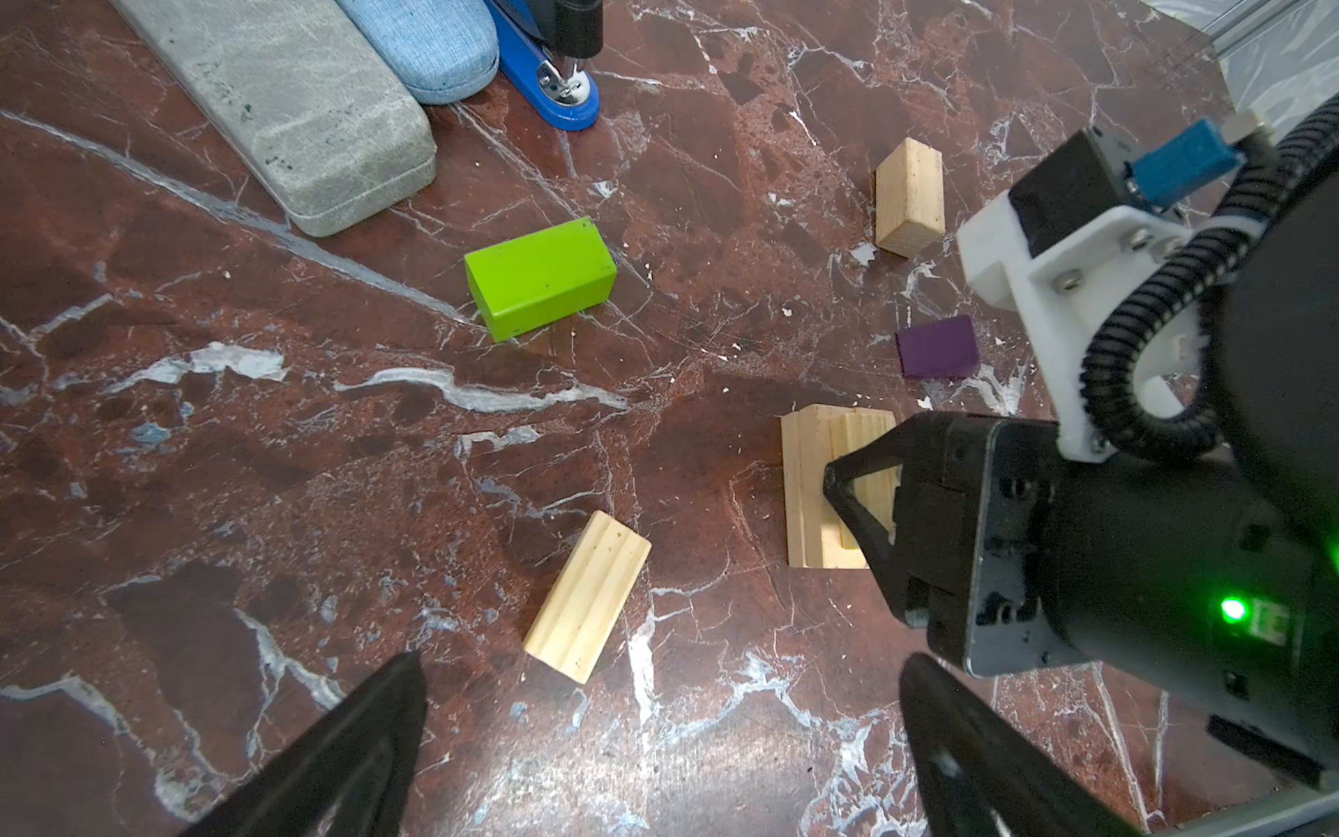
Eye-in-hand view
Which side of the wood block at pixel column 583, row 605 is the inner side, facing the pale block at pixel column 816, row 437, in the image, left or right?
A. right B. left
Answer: A
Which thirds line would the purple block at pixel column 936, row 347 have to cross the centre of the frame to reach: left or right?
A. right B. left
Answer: B
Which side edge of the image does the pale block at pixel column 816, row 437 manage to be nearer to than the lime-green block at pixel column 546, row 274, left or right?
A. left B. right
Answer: B
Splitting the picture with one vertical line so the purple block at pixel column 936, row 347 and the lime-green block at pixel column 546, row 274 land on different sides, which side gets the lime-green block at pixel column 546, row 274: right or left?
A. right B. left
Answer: B
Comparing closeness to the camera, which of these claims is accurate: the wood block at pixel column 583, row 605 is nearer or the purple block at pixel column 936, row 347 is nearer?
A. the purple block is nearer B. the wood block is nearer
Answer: B
